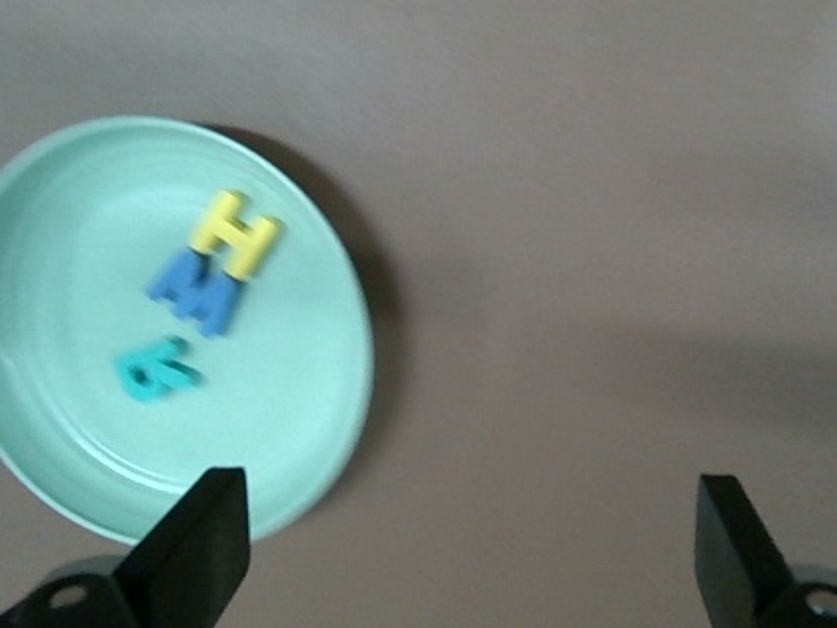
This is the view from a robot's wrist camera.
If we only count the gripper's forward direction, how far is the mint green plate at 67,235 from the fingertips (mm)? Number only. 198
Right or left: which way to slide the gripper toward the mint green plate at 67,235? left
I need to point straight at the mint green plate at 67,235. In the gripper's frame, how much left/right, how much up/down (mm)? left by 205, then up by 39
